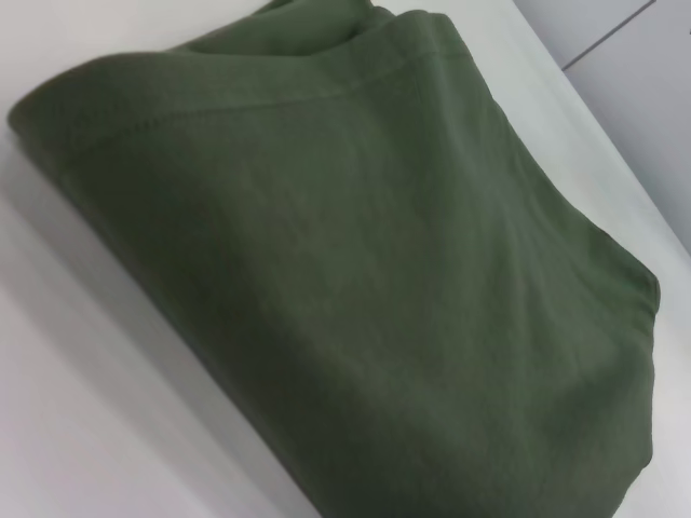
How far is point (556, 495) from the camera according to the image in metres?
0.206

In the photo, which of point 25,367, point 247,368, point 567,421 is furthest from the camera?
point 567,421

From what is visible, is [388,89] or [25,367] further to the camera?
[388,89]

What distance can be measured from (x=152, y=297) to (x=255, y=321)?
3.0cm

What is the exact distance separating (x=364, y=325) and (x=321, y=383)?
2.4 cm

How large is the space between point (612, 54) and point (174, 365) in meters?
0.741

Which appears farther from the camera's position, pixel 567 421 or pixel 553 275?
pixel 553 275

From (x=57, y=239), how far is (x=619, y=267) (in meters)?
0.272

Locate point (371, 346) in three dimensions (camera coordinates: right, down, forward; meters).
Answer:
(0.009, 0.024, 0.185)

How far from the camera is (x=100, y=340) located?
16.3cm

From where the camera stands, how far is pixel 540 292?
265mm

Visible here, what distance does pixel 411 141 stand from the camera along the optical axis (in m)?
0.232

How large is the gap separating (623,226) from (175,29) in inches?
18.18

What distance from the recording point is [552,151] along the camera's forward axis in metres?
0.547

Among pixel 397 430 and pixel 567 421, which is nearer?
pixel 397 430

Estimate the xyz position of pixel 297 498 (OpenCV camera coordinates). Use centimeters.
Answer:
(-1.1, 6.4, 18.0)

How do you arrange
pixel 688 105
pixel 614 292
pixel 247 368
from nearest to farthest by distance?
1. pixel 247 368
2. pixel 614 292
3. pixel 688 105

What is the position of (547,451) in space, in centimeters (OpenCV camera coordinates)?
(6.8, 6.1, 21.5)

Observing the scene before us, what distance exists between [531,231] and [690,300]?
1.358 ft

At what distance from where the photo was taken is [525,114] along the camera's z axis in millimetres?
550

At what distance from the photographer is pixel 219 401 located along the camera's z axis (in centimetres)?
17.8

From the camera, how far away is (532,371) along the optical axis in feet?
0.769

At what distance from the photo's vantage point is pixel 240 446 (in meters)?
0.175
